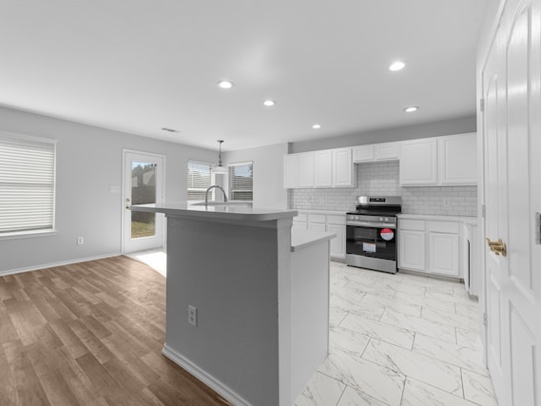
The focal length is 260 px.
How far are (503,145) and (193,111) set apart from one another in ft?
11.9

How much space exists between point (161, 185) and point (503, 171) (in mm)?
5751

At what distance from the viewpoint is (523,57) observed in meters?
0.94

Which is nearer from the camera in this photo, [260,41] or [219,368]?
[219,368]

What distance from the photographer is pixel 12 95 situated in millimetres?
3180

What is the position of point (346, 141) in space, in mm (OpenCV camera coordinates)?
(1541, -1263, 5314)

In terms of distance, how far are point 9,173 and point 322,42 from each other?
186 inches

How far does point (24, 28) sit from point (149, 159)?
3680 millimetres

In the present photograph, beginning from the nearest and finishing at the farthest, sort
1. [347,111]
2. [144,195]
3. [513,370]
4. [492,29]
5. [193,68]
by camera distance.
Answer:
1. [513,370]
2. [492,29]
3. [193,68]
4. [347,111]
5. [144,195]

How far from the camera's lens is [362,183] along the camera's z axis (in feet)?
16.9

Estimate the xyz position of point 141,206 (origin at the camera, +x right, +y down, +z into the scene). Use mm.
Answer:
(-892, 26, 1728)

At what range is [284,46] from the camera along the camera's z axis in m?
2.22

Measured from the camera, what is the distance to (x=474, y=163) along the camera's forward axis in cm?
385

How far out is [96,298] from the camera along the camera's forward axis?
295 cm

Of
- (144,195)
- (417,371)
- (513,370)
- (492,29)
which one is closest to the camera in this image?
(513,370)

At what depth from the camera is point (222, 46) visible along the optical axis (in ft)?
7.22

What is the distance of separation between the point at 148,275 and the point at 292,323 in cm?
312

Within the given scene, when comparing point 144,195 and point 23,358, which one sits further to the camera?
point 144,195

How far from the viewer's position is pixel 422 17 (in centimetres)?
192

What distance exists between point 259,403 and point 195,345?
0.57m

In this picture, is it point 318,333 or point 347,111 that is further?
point 347,111

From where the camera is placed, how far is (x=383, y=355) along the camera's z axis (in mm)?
2038

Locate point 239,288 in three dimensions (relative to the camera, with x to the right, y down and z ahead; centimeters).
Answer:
(-19, 50, 149)
